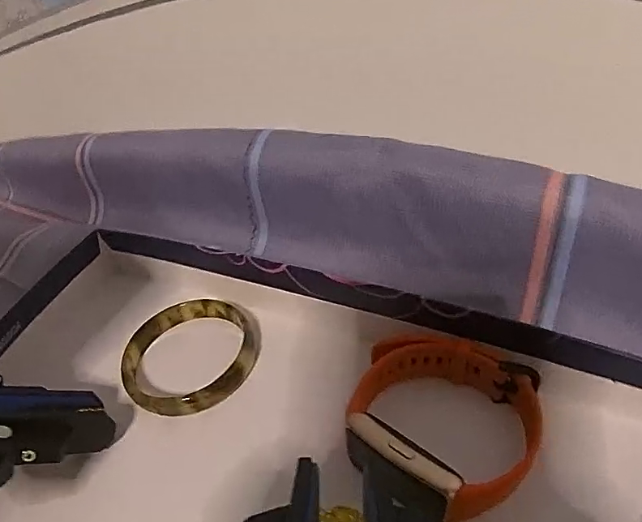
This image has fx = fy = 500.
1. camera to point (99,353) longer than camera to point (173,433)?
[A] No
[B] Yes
B
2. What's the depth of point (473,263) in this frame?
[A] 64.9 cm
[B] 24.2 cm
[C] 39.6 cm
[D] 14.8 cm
B
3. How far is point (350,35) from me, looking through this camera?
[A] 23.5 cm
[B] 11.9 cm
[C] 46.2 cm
A
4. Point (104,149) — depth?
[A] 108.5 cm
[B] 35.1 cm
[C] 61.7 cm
B
